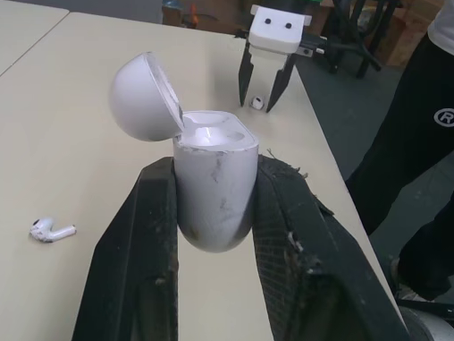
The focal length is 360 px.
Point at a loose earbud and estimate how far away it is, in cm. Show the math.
Pixel: (51, 234)
Opposite edges: (32, 225), (67, 237)
Apparent span = √((67 - 32)² + (237 - 225)²) = 37 px
Physical span ≈ 2.6 cm
Depth = focal length · physical span / apparent span = 360 · 2.6 / 37 = 25.3 cm
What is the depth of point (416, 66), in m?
0.749
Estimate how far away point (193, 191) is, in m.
0.081
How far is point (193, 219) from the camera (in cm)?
8.4
